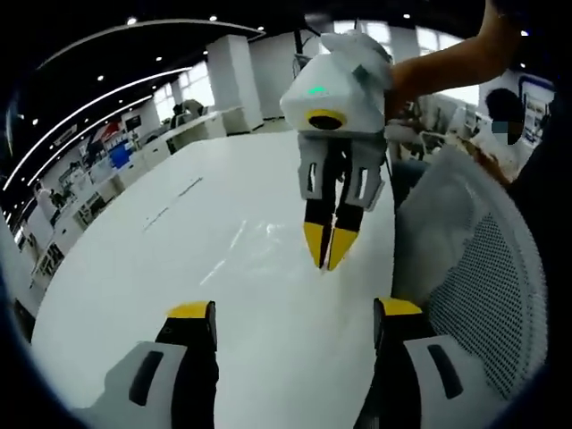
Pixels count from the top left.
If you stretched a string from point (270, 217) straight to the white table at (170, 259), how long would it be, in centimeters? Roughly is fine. around 24 cm
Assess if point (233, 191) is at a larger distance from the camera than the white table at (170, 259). yes
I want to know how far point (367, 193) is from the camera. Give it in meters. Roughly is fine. around 0.20 m
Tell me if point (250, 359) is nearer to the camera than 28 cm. yes
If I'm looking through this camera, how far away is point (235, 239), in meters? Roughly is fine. around 0.37 m
